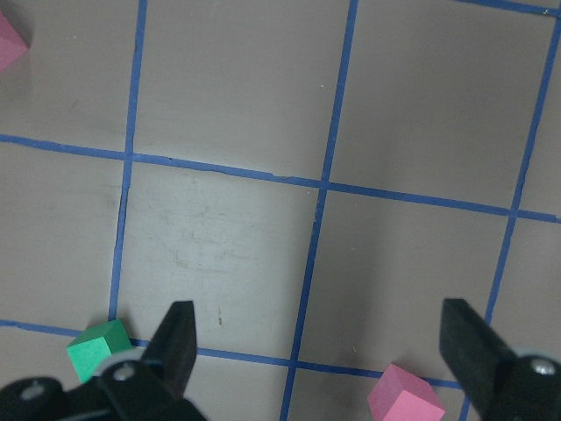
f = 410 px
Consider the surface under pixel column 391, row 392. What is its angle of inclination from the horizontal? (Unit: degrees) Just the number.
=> 90
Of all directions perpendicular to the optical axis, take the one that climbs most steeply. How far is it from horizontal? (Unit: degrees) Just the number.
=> 9
